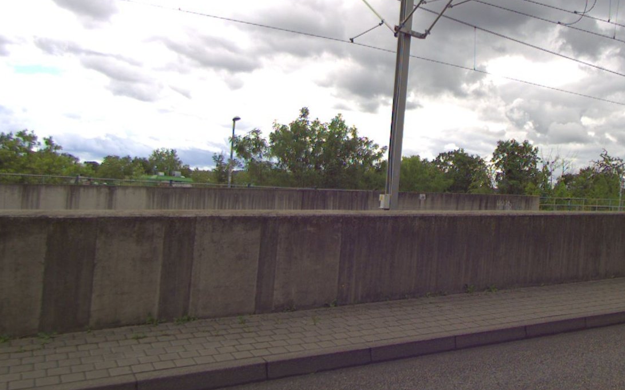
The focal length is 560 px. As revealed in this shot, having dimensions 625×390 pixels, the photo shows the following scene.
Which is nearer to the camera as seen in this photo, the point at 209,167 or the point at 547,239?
the point at 547,239

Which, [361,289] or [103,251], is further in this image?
[361,289]

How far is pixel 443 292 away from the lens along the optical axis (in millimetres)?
7124

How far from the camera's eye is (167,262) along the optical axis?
18.4ft

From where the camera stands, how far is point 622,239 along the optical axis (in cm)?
911

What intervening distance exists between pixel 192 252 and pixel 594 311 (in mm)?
4743

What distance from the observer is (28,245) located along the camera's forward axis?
5064 mm

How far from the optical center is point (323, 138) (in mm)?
28409

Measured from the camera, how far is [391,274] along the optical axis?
689 centimetres

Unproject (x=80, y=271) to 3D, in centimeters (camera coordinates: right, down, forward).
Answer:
(-207, 67, 525)

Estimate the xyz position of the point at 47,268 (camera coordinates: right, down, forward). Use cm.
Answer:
(-230, 61, 511)

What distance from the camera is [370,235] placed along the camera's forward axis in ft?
22.0

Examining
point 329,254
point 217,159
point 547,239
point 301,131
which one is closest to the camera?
point 329,254

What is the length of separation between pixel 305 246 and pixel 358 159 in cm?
2414

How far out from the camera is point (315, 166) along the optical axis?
2809 cm

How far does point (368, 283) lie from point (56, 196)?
11.1m

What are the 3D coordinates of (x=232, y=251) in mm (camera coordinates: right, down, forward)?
(-817, 564, 5920)

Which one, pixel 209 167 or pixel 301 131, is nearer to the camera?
pixel 209 167

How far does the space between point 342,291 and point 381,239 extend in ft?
2.56

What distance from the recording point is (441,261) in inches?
286

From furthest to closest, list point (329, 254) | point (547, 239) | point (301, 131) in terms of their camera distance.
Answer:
1. point (301, 131)
2. point (547, 239)
3. point (329, 254)

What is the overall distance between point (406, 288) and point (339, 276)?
3.39 ft

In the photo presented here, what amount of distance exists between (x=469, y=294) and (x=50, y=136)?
3682 cm
